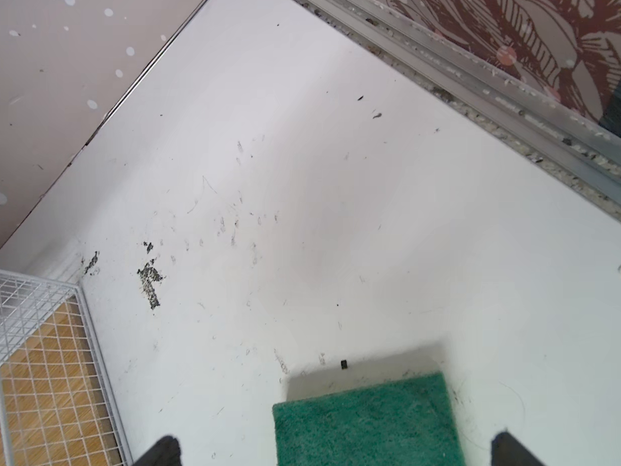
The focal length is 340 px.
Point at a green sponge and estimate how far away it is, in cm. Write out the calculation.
Location: (372, 457)
Opposite edges: (277, 461), (459, 445)
Apparent size = √((459 − 277)² + (461 − 445)²) = 183 px
True size ≈ 11.2 cm
Depth = focal length × true size / apparent size = 340 × 11.2 / 183 = 20.8 cm
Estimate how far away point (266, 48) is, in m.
0.347
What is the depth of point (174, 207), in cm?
33.7
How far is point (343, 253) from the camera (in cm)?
26.0
